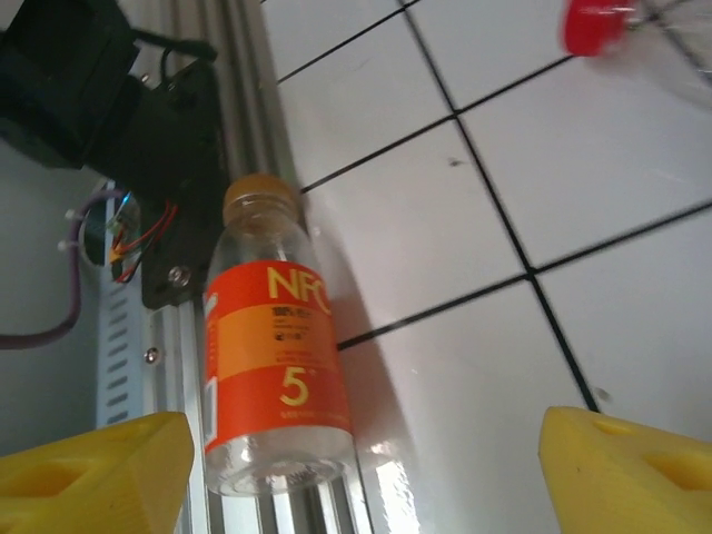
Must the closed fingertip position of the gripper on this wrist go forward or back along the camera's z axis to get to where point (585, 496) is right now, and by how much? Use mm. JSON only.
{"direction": "back", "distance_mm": 17}

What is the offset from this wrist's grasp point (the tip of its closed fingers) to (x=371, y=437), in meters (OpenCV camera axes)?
(0.005, 0.039, 0.102)

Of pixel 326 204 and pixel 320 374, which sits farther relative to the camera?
pixel 326 204

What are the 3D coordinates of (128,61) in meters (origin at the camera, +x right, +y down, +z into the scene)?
(-0.121, -0.111, 0.231)

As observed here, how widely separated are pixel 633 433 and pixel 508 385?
105 mm

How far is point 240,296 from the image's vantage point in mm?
185

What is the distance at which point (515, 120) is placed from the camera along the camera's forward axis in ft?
0.718

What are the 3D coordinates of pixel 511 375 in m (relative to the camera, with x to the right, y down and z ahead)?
(0.063, 0.042, 0.179)

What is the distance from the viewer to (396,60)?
0.268 meters

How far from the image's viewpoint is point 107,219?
13.39 inches

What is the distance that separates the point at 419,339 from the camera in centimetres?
20.1

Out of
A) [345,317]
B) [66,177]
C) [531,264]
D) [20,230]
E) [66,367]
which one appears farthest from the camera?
[66,177]

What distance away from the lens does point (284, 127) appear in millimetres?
290

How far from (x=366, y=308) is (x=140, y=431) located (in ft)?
0.479

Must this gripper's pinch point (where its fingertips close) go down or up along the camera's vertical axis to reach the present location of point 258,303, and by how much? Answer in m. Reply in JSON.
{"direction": "up", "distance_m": 0.021}

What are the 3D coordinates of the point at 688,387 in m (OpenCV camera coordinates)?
(0.117, 0.041, 0.153)

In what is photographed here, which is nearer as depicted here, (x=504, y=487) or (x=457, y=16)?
(x=504, y=487)

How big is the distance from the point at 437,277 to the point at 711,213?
110 millimetres

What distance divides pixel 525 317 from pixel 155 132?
0.228 meters

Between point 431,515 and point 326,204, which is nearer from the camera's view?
point 431,515

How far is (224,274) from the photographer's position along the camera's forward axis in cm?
19.6

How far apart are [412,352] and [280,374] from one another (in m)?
0.064

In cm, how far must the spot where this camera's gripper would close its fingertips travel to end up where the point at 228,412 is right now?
8.5

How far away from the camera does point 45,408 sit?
293 millimetres

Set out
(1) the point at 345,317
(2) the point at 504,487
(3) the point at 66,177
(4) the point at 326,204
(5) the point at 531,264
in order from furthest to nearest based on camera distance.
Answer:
1. (3) the point at 66,177
2. (4) the point at 326,204
3. (1) the point at 345,317
4. (5) the point at 531,264
5. (2) the point at 504,487

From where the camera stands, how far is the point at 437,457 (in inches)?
7.08
